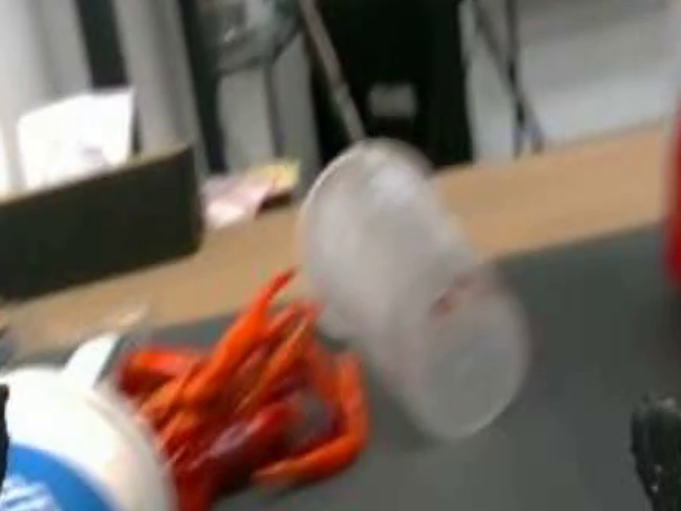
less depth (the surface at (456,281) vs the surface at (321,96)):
the surface at (456,281)
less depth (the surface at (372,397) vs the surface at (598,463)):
the surface at (598,463)
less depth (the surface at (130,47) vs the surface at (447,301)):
the surface at (447,301)
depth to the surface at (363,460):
0.36 m
